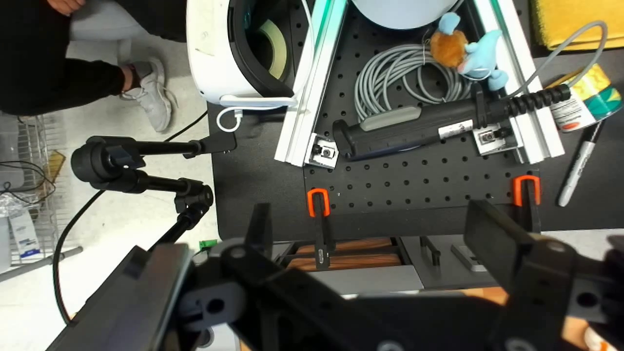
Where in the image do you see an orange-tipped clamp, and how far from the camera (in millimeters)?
(319, 229), 501 millimeters

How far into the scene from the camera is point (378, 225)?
0.52 m

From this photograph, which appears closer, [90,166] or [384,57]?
[90,166]

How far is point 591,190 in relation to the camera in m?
0.47

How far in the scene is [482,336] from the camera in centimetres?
8.2

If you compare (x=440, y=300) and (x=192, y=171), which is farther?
(x=192, y=171)

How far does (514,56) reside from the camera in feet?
1.42

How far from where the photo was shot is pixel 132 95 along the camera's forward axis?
136.5 cm

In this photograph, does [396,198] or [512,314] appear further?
[396,198]

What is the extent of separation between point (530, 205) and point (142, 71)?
1.39 m

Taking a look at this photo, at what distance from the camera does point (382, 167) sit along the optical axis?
0.51 m

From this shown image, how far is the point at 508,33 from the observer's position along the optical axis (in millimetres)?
433

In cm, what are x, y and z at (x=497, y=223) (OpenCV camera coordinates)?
(7.1, 1.8, 13.7)

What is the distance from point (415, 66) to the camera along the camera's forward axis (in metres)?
0.48

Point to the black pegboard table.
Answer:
[266, 176]

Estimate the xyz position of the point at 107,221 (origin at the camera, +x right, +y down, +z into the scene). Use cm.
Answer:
(-88.6, 19.3, 154.4)

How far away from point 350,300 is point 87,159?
392 mm

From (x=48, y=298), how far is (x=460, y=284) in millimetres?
1829

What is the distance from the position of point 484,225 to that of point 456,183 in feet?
1.20

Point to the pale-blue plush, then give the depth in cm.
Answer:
[484,51], 39.6 cm
